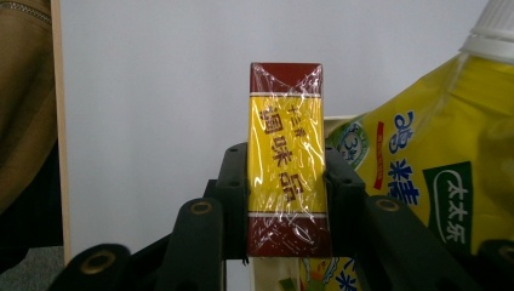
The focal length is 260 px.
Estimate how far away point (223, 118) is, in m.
0.258
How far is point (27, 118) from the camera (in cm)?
27.1
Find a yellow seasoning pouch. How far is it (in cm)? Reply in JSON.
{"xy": [287, 227], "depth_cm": 8.1}
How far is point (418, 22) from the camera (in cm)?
29.9
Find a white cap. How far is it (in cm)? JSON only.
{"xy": [490, 41], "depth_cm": 8.1}
